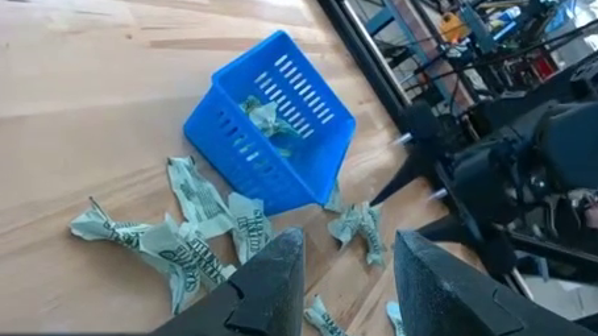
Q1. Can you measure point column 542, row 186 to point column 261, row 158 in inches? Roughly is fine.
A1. Measured point to point, point column 542, row 186 and point column 261, row 158 are 9 in apart.

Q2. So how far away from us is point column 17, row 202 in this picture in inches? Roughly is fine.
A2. Point column 17, row 202 has a depth from the camera of 8 in.

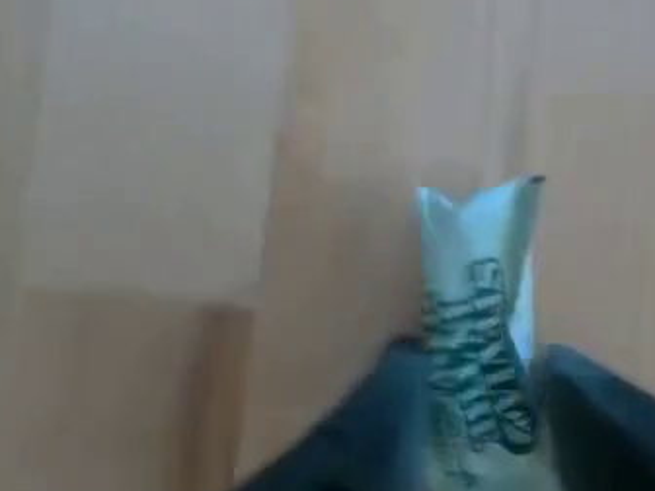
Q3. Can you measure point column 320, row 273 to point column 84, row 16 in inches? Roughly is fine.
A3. Measured point to point, point column 320, row 273 and point column 84, row 16 are 2 in apart.

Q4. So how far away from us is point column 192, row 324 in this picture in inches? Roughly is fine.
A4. Point column 192, row 324 has a depth from the camera of 4 in.

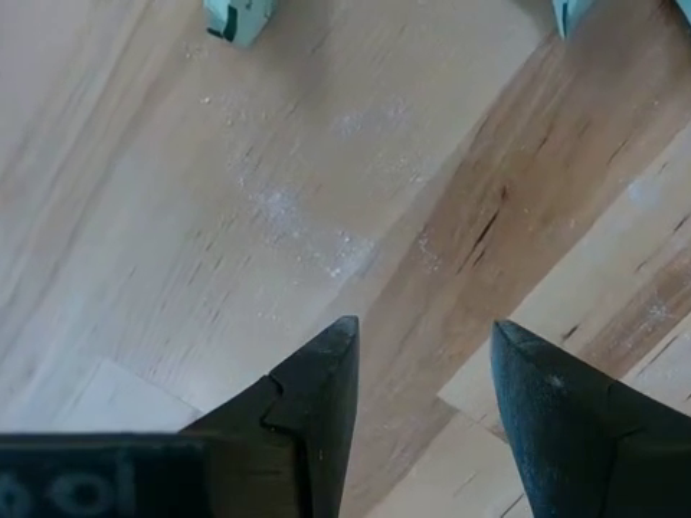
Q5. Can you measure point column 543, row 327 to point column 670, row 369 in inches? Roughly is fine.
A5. Measured point to point, point column 543, row 327 and point column 670, row 369 are 2 in apart.

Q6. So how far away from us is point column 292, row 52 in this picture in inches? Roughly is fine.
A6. Point column 292, row 52 has a depth from the camera of 4 in.

